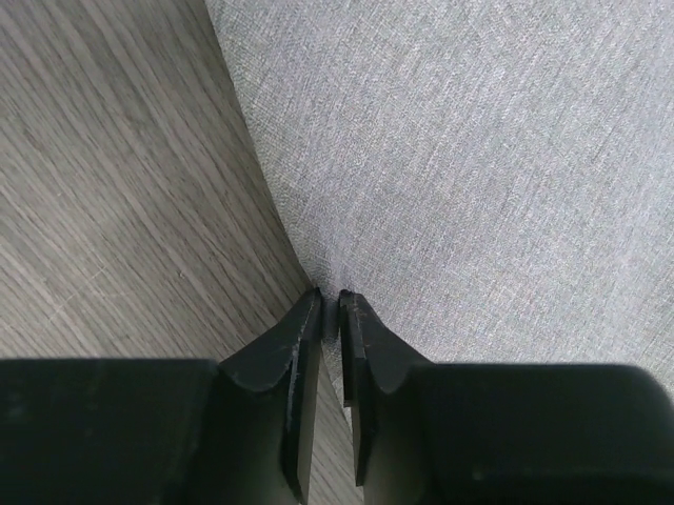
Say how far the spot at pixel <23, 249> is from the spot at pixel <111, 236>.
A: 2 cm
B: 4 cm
A: 2 cm
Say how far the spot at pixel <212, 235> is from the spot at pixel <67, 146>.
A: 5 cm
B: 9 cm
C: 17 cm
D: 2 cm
A: 5 cm
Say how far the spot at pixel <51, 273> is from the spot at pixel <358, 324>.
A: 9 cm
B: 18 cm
A: 9 cm
